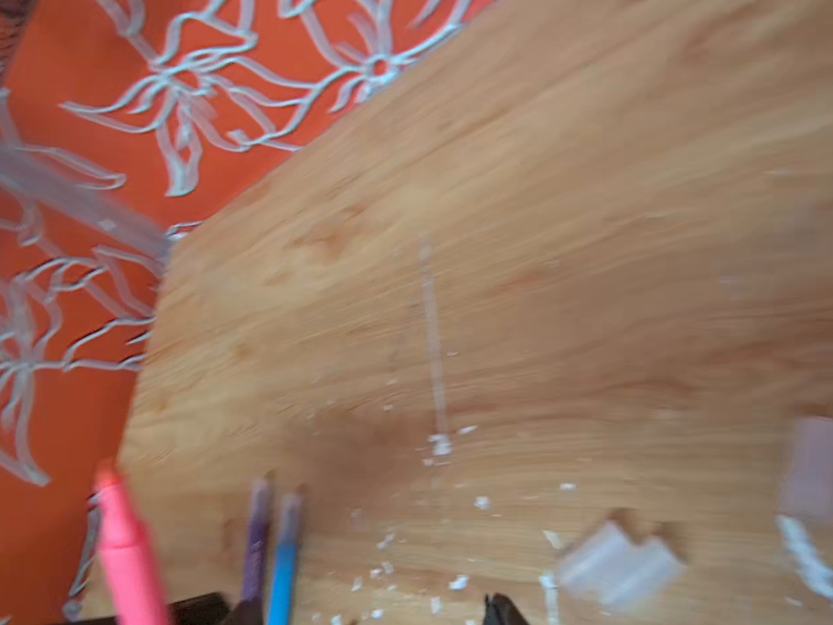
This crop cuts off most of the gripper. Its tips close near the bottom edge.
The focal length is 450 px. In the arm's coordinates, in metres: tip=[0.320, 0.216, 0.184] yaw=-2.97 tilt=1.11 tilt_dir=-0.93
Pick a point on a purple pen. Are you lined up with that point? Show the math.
Purple pen: at (257, 552)
Going straight down, the gripper lands at: (615, 606)
Offset right in the image ≈ -0.270 m
Offset up in the image ≈ 0.038 m
Image right, in the arm's axes = (cos(yaw), sin(yaw)) = (cos(-2.97), sin(-2.97)) = (-0.985, -0.171)
Image up, in the arm's axes = (-sin(yaw), cos(yaw)) = (0.171, -0.985)
Move = offset right × image right + offset up × image up = -0.270 × (-0.985, -0.171) + 0.038 × (0.171, -0.985) = (0.272, 0.009) m
New position = tip + move = (0.320, 0.216) + (0.272, 0.009) = (0.592, 0.225) m
Distance to move = √(0.272² + 0.009²) = 0.272 m
Lined up (within 0.02 m)? 0.272 ≥ 0.02, so no
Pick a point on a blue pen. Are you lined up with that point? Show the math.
Blue pen: at (280, 601)
Going straight down, the gripper lands at: (615, 606)
Offset right in the image ≈ -0.232 m
Offset up in the image ≈ 0.004 m
Image right, in the arm's axes = (cos(yaw), sin(yaw)) = (cos(-2.97), sin(-2.97)) = (-0.985, -0.171)
Image up, in the arm's axes = (-sin(yaw), cos(yaw)) = (0.171, -0.985)
Move = offset right × image right + offset up × image up = -0.232 × (-0.985, -0.171) + 0.004 × (0.171, -0.985) = (0.229, 0.036) m
New position = tip + move = (0.320, 0.216) + (0.229, 0.036) = (0.549, 0.252) m
Distance to move = √(0.229² + 0.036²) = 0.232 m
Lined up (within 0.02 m)? 0.232 ≥ 0.02, so no
